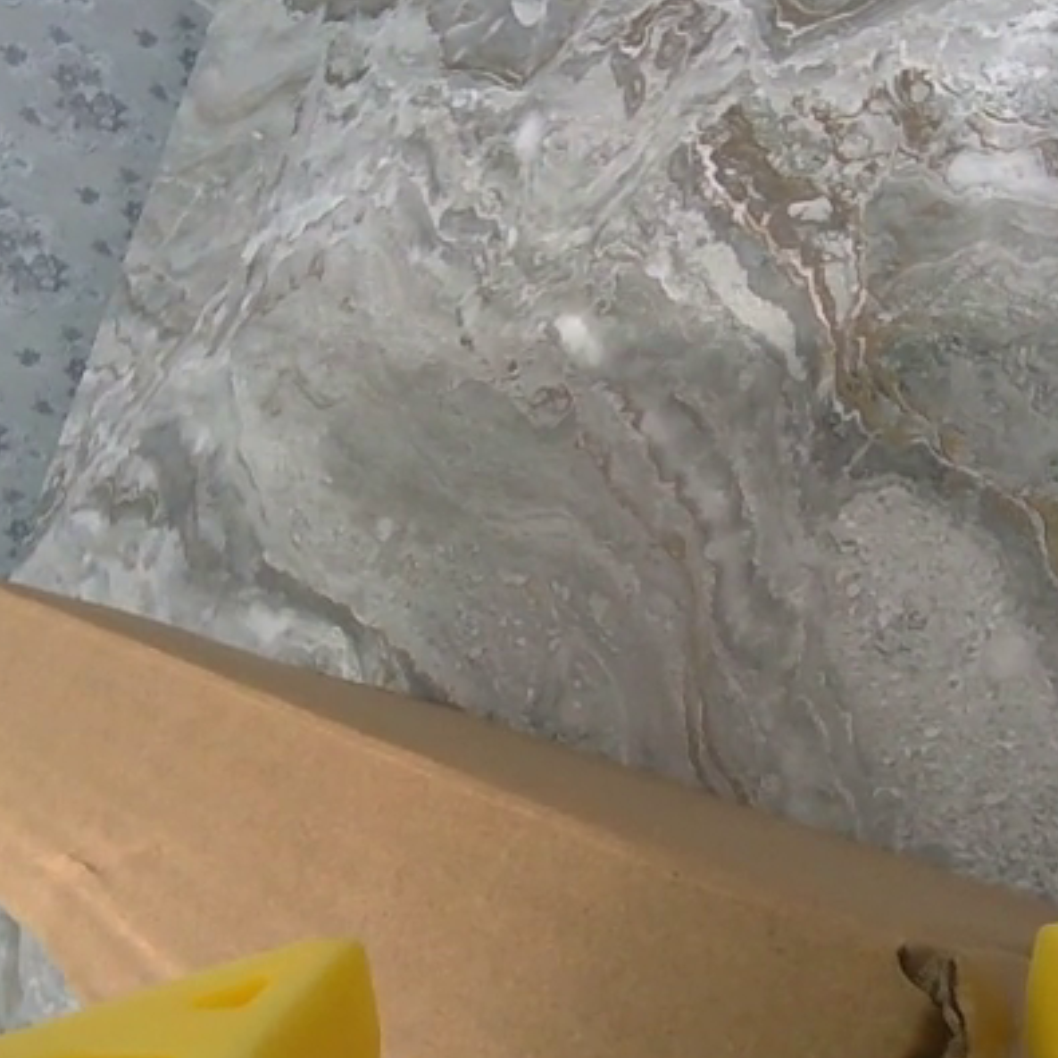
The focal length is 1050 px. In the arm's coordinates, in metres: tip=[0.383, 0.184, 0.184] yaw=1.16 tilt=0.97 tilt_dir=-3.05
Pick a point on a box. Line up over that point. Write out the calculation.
Box: pixel (670, 1005)
Where the gripper would land: (757, 980)
Offset right in the picture: about -0.010 m
Offset up in the picture: about -0.002 m
Picture right, in the arm's axes = (cos(yaw), sin(yaw)) = (cos(1.16), sin(1.16)) = (0.399, 0.917)
Picture up, in the arm's axes = (-sin(yaw), cos(yaw)) = (-0.917, 0.399)
Move = offset right * picture right + offset up * picture up = -0.010 * (0.399, 0.917) + (-0.002) * (-0.917, 0.399) = (-0.002, -0.010) m
Target = tip + move = (0.383, 0.184) + (-0.002, -0.010) = (0.381, 0.174) m
Distance to move = sqrt((-0.002)^2 + (-0.010)^2) = 0.010 m
Lined up before moving (within 0.02 m)? 0.010 < 0.02, so yes
